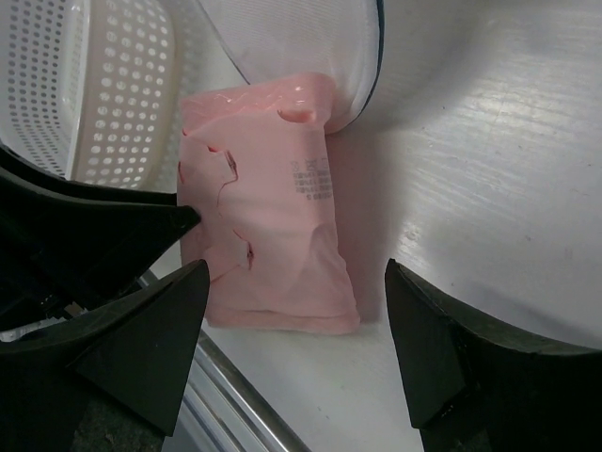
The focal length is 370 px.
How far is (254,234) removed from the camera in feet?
0.721

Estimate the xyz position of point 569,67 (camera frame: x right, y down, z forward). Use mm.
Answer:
(107, -64, 150)

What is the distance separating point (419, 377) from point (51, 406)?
8.6 centimetres

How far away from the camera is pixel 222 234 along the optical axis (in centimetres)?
24.0

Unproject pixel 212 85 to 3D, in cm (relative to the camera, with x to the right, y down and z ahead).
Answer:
(-8.2, -11.8, 31.2)

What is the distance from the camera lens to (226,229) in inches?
9.27

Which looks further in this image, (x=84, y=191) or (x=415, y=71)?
(x=84, y=191)

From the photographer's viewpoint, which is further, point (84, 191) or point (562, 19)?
point (84, 191)

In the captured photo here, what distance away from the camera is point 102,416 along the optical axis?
0.075 meters

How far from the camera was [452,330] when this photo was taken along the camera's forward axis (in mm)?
81

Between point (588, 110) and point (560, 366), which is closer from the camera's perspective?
point (560, 366)

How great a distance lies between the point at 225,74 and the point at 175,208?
0.126 metres

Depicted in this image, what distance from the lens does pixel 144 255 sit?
24.0 cm

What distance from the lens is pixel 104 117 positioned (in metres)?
0.309

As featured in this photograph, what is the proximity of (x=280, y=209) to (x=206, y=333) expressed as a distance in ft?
0.615

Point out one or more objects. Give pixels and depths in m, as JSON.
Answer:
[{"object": "basket", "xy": [103, 85], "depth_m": 0.293}]

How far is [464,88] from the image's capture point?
178 millimetres

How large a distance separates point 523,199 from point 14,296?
26.9 cm
